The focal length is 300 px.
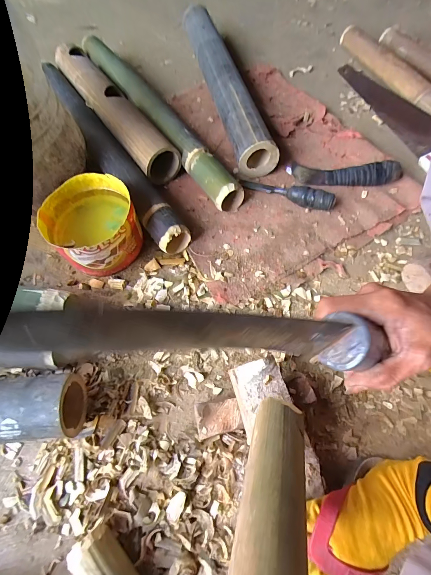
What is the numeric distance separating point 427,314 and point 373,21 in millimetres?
1165

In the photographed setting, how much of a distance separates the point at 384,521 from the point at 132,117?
738mm

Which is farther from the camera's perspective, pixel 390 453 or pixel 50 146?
pixel 50 146

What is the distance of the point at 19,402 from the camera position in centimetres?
35.9

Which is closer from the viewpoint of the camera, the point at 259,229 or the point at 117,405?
the point at 117,405

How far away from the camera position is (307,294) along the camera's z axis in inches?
20.53

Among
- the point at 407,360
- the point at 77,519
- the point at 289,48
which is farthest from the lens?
the point at 289,48

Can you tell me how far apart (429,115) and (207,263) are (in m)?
0.608

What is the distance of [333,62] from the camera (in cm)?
82.1

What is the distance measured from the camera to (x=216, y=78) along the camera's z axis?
672 mm

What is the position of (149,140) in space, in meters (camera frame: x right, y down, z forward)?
(-0.124, -0.275, 0.566)

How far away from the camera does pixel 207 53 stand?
2.395 feet

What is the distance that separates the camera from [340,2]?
94.7cm

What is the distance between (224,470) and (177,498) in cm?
6.7

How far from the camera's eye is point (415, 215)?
1.899 feet

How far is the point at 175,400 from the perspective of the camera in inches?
17.66

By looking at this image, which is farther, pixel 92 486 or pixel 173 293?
pixel 173 293

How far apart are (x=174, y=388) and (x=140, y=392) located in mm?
51

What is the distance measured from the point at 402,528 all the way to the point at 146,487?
29.4 cm

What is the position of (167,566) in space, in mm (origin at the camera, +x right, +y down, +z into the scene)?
(-57, 330, 358)

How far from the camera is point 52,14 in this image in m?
1.075

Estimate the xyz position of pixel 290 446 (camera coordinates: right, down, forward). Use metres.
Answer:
(0.070, 0.148, 0.281)

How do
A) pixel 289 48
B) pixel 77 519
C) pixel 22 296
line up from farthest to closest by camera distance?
pixel 289 48
pixel 22 296
pixel 77 519
